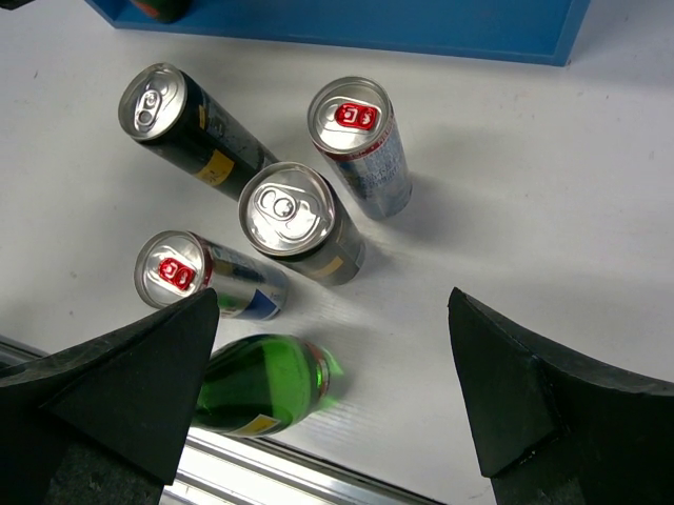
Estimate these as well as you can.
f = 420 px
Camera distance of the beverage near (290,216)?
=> 0.223 m.
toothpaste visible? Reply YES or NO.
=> NO.
